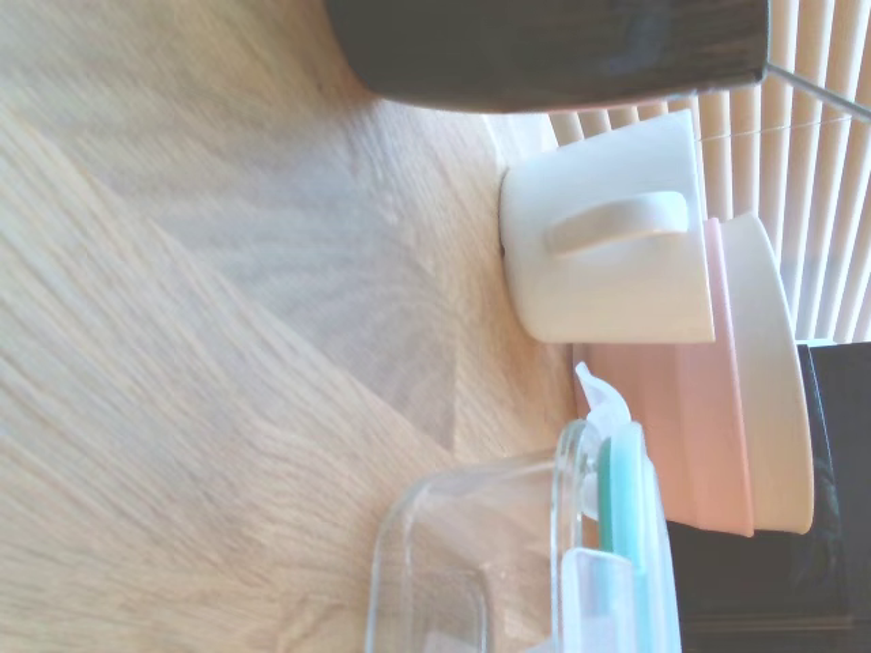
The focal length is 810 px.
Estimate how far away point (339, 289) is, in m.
0.195
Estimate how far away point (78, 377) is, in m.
0.113
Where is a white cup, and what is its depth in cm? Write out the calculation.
Pixel: (613, 252)
Opposite edges: (591, 138), (613, 342)
Span in pixels = √((613 − 591)² + (342 − 138)²) = 205 px
Real span ≈ 9.1 cm
Depth = focal length × real span ÷ span in pixels = 810 × 9.1 ÷ 205 = 36.0 cm
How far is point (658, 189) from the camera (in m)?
0.324
